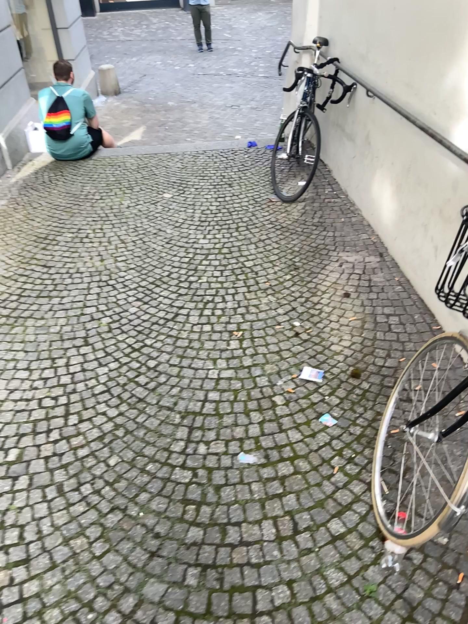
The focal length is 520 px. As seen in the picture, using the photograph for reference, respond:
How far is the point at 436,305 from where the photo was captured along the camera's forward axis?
8.18ft

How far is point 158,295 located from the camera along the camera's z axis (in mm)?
2990

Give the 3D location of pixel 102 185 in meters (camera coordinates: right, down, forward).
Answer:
(-1.13, -1.04, 4.50)

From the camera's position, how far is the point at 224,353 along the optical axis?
253 centimetres

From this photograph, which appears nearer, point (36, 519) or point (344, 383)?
point (36, 519)

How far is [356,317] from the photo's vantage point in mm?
2713

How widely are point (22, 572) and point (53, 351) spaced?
44.7 inches

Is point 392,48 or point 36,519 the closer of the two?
point 36,519

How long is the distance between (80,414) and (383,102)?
7.99 feet

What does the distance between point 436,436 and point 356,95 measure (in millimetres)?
2545

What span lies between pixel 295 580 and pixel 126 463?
2.48 feet

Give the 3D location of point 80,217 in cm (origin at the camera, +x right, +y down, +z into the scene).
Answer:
(-116, -67, 394)

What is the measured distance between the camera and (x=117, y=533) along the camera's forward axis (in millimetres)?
1742

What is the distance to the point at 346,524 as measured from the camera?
1.73 meters

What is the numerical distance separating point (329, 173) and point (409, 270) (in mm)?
1734

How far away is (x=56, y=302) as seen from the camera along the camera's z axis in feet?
9.64

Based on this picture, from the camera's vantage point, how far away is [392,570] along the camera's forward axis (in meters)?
1.57

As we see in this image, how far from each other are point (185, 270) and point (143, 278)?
26 centimetres

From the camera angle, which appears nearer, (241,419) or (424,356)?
(241,419)

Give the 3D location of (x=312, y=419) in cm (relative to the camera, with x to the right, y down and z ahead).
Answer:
(32, 47, 213)

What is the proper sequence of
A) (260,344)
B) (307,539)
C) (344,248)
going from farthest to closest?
(344,248), (260,344), (307,539)

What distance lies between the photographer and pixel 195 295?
298cm

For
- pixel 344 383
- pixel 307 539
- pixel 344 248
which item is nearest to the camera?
pixel 307 539
